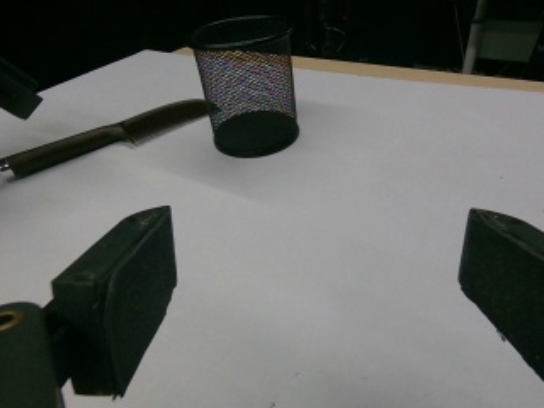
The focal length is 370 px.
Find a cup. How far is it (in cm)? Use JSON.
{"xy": [242, 45], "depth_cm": 26.6}
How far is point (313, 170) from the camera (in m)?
0.304
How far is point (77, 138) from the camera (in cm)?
36.2
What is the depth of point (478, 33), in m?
1.440
